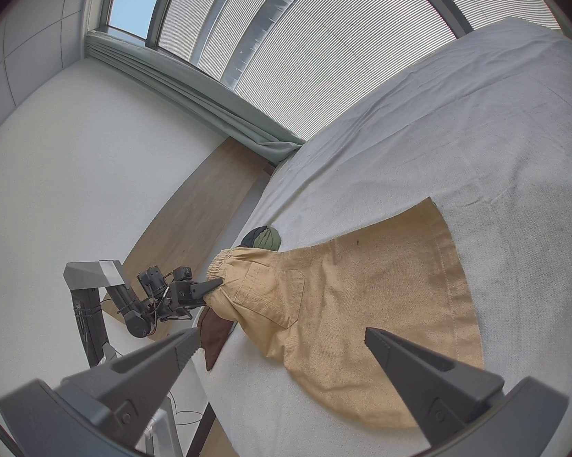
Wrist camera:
Q: am i right that the surface at <235, 312> is further from camera than the surface at <294, 232>
A: No.
Q: closer to camera: the surface at <187, 342> or the surface at <327, 295>?
A: The surface at <187, 342>.
Q: Is the surface at <385, 175> nearer the camera than the surface at <378, 244>, or is it the reverse?
A: The surface at <378, 244>.
Q: Tell me how far it is between the surface at <385, 175> and the surface at <187, 342>. No need to be exact.
A: 16 inches.
Q: So how far away from us is the surface at <221, 100> in this picture? No need to be exact.
A: 42 inches.
Q: How far is the surface at <235, 312> away from the surface at <378, 244>? No need to be exact.
A: 10 inches.
Q: distance from the surface at <294, 232> to the surface at <221, 100>? No need to be exact.
A: 46 inches.
